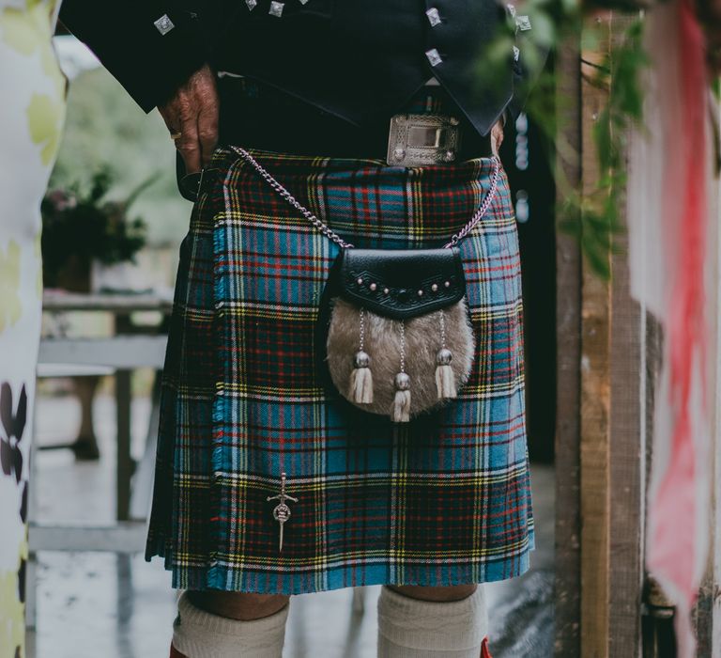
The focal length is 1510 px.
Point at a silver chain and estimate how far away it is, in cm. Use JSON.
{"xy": [338, 237], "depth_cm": 184.6}
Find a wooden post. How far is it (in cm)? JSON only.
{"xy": [597, 409], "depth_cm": 233.5}
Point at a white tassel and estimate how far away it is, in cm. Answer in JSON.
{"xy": [402, 399], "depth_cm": 179.1}
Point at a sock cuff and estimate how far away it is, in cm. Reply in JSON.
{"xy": [433, 621], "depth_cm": 192.6}
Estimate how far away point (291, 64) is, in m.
1.823
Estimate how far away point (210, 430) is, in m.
1.838
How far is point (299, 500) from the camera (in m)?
1.829
